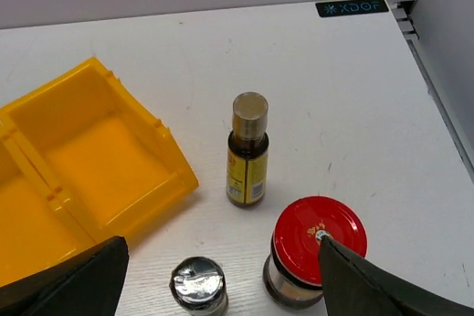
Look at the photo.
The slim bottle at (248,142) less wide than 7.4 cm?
yes
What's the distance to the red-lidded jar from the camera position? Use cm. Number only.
25.7
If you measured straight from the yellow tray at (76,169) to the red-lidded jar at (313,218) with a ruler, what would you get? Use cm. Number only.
30.0
